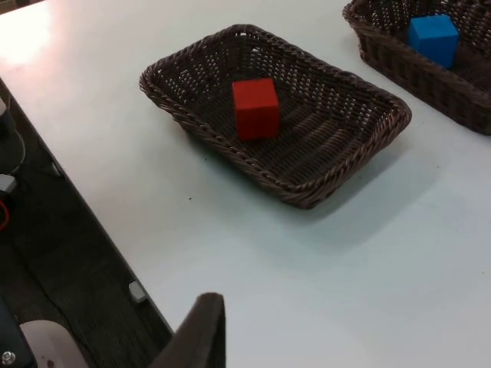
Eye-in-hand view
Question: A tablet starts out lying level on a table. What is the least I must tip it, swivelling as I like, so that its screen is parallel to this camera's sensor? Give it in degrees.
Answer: 44

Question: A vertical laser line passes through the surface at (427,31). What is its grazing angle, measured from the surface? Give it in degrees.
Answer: 86

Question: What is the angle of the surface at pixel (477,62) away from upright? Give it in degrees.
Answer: 89

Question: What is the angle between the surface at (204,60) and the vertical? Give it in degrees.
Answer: 23

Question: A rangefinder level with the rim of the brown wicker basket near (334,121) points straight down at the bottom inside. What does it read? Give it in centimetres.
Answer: 6

